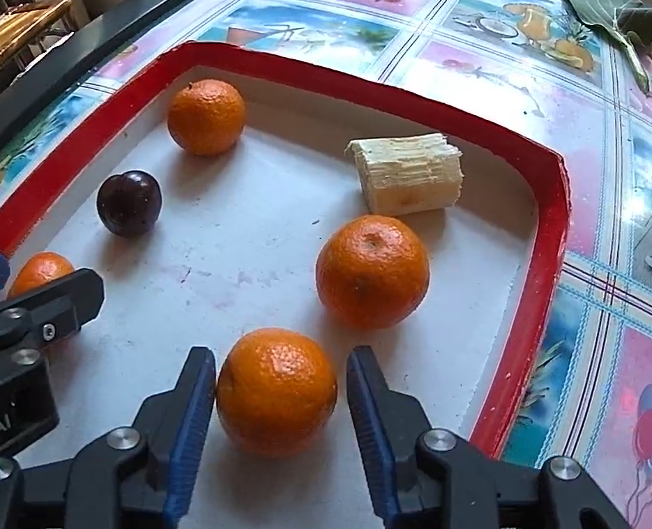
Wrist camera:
If I'm looking through this camera, how far away is the spot at pixel column 360, row 276?
12.6 centimeters
the spot at pixel column 134, row 14 further from lens than the spot at pixel column 513, row 498
(yes/no)
yes
Are the camera and the spot at pixel column 98, row 113 separated by more than 30 centimeters? (yes/no)
no
From this vantage point, how far off is the spot at pixel column 68, row 173?
17.1 centimeters
